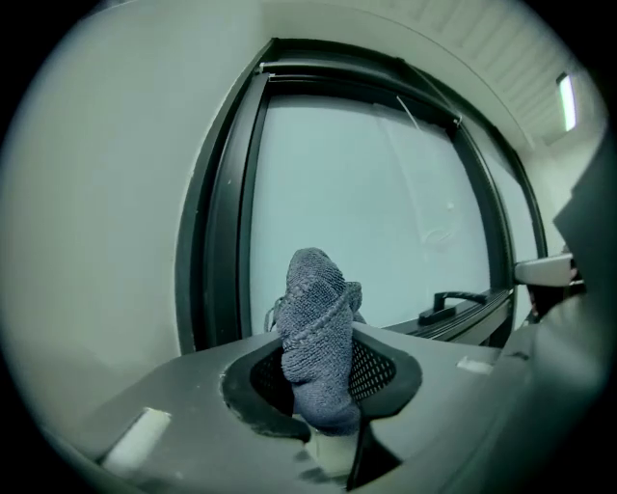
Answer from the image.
Give a pixel on the cloth, and its distance along the optical axis in millimetres. -> <318, 338>, 63 mm
Tell me how far it is between the surface at <443, 253> and the surface at <371, 204>. -> 249 mm.
what is distance of the surface at <335, 208> to the camera -> 300 mm.
